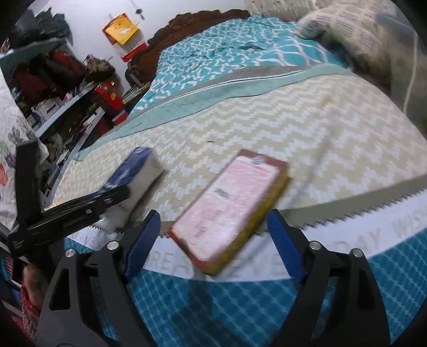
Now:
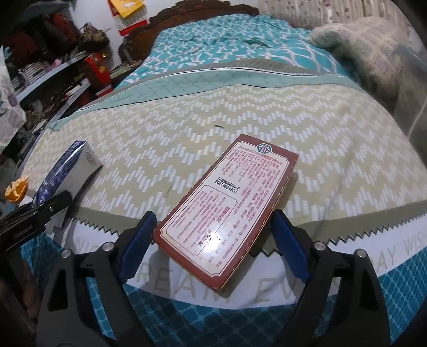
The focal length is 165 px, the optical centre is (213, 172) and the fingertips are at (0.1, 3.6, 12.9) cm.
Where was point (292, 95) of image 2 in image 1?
[276, 97]
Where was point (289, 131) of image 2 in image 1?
[269, 135]
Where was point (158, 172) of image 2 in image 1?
[165, 186]
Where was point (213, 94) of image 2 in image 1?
[207, 112]
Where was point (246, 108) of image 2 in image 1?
[234, 120]
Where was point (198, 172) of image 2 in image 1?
[193, 181]
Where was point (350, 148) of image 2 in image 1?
[326, 138]
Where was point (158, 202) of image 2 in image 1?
[165, 208]
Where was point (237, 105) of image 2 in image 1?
[226, 119]
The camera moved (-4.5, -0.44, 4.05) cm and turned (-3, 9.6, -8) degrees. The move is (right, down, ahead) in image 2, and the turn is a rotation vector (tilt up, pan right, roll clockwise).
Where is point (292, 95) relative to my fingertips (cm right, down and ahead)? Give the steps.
Same point in image 1: (276, 97)
Lens distortion: too large to triangulate
Depth ~ 24.0 cm
Right of the camera ~ 13.8 cm
Down from the camera ~ -13.4 cm
Offset = (right, down, depth) - fingertips = (13.8, -13.4, 24.0) - (0.1, 3.6, 12.9) = (13.7, -17.0, 11.1) cm
Would closing now pinch that exact spot? no
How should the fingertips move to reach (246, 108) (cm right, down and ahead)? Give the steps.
Same point in image 1: (234, 120)
Lens distortion: small
Without the rotation = (234, 120) rotated by (3, -9.6, 8) degrees = (214, 113)
Disparity in x = 214 - 246 = -32 px
Pixels from centre = 214 - 213 = 1 px
Depth = (focal length * move right - pixels from centre * move ahead) / disparity = (165 * (-4.5) - 1 * 4.05) / (-32) = (-742.5 - 4.05) / (-32) = -746.55 / (-32) = 23.3 cm
Right of the camera ~ 5.1 cm
Down from the camera ~ -9.7 cm
Offset = (right, down, depth) - fingertips = (5.1, -9.7, 23.3) - (0.1, 3.6, 12.9) = (5.0, -13.3, 10.4) cm
Would closing now pinch that exact spot? no
